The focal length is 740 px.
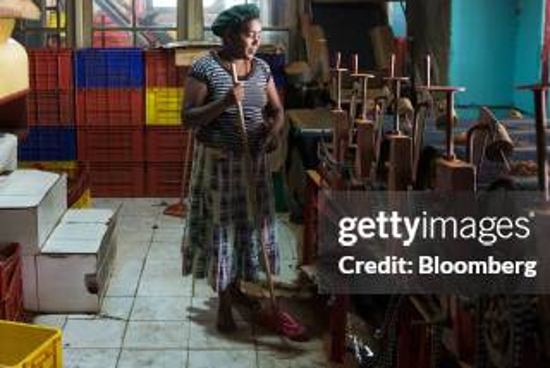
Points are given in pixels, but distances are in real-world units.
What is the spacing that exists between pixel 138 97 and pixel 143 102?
7cm

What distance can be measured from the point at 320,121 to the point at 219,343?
243 cm

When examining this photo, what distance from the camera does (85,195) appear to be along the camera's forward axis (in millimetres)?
6165

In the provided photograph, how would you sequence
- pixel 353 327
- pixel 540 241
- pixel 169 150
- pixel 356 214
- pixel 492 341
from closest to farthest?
pixel 540 241 → pixel 492 341 → pixel 356 214 → pixel 353 327 → pixel 169 150

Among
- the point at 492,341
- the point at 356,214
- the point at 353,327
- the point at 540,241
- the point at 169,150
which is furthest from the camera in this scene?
the point at 169,150

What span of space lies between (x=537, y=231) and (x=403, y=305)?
1.00 m

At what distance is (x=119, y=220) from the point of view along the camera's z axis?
646 centimetres

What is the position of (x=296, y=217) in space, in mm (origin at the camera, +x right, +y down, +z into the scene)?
(184, 292, 6651)

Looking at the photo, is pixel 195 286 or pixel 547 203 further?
pixel 195 286

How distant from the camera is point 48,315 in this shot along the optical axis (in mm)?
4527

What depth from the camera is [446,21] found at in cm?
674

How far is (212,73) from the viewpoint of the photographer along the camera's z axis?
12.9ft

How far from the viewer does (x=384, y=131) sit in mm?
3461

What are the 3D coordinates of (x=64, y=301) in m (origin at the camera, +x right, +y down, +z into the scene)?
(-1.29, 0.72, 4.52)

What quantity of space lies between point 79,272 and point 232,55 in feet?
5.30

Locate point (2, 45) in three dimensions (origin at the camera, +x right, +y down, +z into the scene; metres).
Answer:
(-1.96, -0.99, 5.18)

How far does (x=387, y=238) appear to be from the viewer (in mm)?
2553

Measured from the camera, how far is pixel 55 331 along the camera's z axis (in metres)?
3.36

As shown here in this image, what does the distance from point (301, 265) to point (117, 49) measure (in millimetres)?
3001

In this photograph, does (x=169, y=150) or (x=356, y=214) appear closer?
(x=356, y=214)

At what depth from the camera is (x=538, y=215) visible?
1.66m

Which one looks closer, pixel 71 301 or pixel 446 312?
pixel 446 312

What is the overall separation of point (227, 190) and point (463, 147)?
156 centimetres
